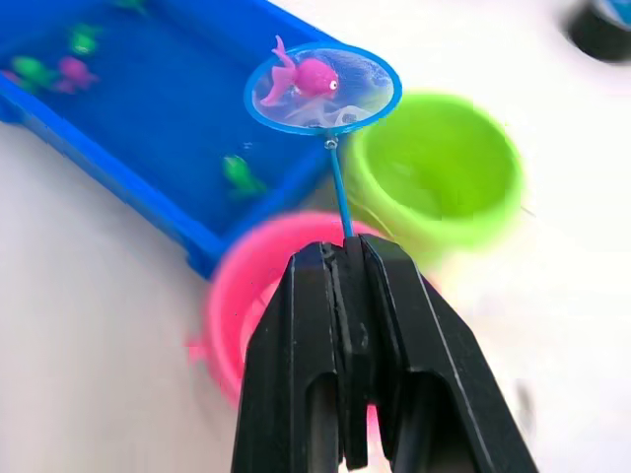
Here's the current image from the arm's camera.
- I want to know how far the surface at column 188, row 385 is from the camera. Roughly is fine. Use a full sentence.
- Measured from the camera, the surface at column 188, row 385 is 24cm away.
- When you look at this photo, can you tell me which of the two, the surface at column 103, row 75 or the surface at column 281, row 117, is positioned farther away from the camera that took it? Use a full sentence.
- Measured from the camera, the farther of the surface at column 103, row 75 and the surface at column 281, row 117 is the surface at column 103, row 75.
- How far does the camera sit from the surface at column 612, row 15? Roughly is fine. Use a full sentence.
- Along the camera's viewing axis, the surface at column 612, row 15 is 43cm out.
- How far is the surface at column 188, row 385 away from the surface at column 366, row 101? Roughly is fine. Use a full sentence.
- The surface at column 188, row 385 and the surface at column 366, row 101 are 20cm apart.
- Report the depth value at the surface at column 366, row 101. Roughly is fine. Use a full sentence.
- In this image, the depth of the surface at column 366, row 101 is roughly 19cm.
